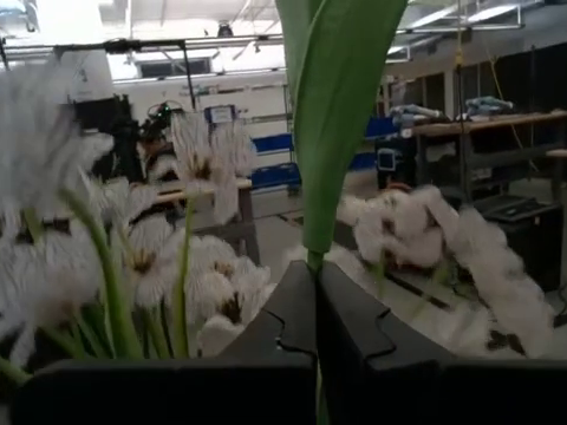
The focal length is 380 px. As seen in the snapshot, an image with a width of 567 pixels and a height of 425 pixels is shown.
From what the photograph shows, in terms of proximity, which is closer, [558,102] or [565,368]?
[565,368]

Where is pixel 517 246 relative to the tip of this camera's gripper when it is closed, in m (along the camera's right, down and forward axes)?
(1.373, 0.178, 2.132)

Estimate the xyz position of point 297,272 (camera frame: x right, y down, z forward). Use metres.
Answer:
(0.003, 0.015, 0.094)

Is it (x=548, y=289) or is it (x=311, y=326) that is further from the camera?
(x=548, y=289)

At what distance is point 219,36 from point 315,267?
5303mm

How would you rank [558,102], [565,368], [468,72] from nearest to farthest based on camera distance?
1. [565,368]
2. [558,102]
3. [468,72]

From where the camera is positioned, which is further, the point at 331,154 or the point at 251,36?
the point at 251,36

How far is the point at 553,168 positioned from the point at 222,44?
4086 millimetres

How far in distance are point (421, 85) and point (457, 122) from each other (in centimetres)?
142.3

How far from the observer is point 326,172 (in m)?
0.097

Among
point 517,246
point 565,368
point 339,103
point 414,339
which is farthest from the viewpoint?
point 517,246

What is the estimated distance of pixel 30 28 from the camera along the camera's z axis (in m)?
3.923

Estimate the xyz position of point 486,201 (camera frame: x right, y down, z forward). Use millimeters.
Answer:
(1429, -79, 2689)

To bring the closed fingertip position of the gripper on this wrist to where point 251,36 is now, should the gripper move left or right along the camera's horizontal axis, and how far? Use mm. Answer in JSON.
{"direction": "left", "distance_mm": 430}

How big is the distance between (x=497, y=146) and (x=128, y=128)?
3379 mm

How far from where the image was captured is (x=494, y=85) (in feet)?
16.288

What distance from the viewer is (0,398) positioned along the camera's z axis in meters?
1.982

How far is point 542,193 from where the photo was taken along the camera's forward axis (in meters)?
4.106

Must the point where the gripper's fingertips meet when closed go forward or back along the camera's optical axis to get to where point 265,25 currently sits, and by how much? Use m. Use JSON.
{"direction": "forward", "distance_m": 4.873}

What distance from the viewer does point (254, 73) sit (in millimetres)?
5081

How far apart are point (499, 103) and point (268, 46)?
2.904 metres

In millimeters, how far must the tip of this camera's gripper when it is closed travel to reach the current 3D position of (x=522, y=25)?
6048

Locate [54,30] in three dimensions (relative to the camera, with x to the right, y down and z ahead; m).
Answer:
(-2.405, -1.921, 3.995)

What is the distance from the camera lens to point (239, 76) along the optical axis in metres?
5.001

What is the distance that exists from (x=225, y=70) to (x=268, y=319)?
17.233 feet

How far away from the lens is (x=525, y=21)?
477.3 centimetres

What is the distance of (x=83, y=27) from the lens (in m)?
4.083
